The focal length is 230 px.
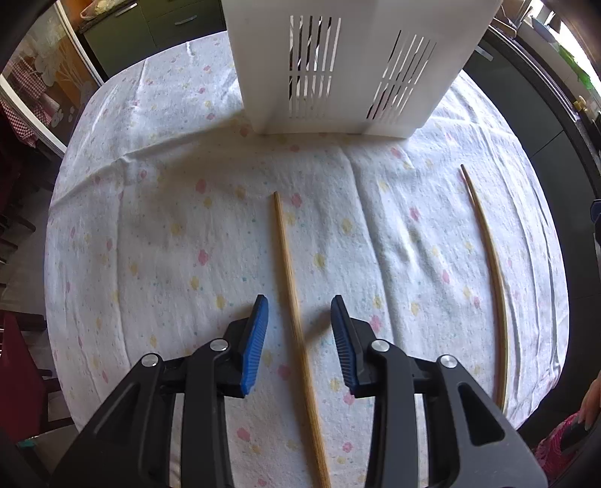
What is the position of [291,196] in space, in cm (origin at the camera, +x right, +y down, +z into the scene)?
(-0.5, -3.2, 14.4)

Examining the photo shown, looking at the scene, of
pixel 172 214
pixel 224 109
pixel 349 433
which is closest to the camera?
pixel 349 433

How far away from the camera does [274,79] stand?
105 millimetres

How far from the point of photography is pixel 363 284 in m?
0.133

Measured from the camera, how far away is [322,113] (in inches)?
5.35

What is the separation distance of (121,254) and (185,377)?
0.117 metres

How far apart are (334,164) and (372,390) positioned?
5.35 inches

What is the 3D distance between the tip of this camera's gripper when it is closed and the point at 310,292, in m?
0.011

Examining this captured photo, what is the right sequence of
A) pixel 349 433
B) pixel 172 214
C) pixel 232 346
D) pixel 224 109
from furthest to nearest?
pixel 224 109 → pixel 172 214 → pixel 349 433 → pixel 232 346

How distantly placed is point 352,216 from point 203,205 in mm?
96

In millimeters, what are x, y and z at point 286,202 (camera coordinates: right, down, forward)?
(-8, -27, 143)

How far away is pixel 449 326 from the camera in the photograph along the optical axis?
0.127 metres

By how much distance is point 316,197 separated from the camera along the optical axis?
0.144m

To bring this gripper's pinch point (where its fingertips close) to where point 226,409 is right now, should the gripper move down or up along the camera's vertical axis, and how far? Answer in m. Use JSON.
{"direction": "down", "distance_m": 0.065}

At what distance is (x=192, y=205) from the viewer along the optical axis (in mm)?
141

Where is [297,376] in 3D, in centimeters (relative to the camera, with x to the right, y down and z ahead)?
(0.0, 7.5, 11.8)

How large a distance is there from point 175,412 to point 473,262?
237 mm

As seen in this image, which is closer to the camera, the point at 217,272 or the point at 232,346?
the point at 232,346

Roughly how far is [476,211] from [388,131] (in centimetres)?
9.8

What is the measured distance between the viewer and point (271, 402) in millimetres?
113

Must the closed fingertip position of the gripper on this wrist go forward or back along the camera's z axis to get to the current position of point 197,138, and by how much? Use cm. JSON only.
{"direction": "forward", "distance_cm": 2.4}

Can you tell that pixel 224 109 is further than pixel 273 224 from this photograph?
Yes

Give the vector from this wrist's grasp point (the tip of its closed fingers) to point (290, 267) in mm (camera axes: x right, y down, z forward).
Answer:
(-4, -23, 2)

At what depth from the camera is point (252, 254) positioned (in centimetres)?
13.5

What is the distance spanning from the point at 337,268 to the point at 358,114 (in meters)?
0.105

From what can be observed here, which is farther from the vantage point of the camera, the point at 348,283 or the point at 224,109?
the point at 224,109

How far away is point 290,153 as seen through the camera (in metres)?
0.152
